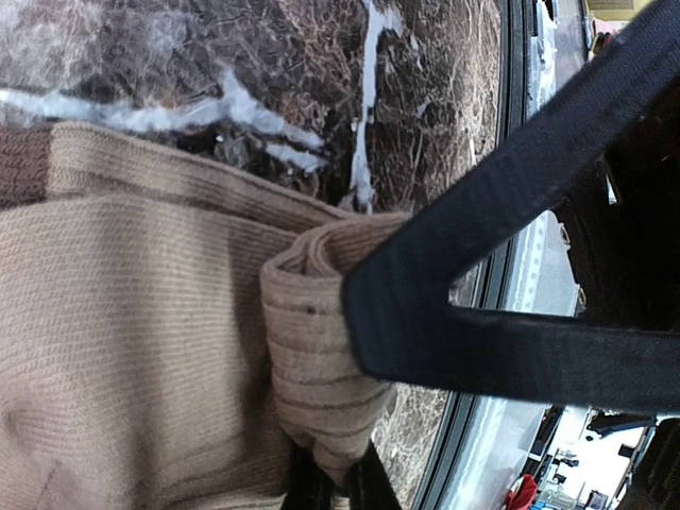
Can you tell if pixel column 425, row 437 is closer to the camera than the plain tan sock at pixel column 138, row 351?
no

Which is nearer to us in this shot, pixel column 634, row 349 or pixel column 230, row 123?
pixel column 634, row 349

how far away is pixel column 53, row 172 from the camera in this shot
(in centimetres)
approx. 4.2 cm

distance camera pixel column 165, row 320
(in centimetres)
approx. 5.3 cm

What is the depth value of pixel column 224, row 69? (in centimetres)
approx. 6.3 cm

From where this photo was taken, how far away is pixel column 222, row 85? (in centimetres)
approx. 6.3 cm

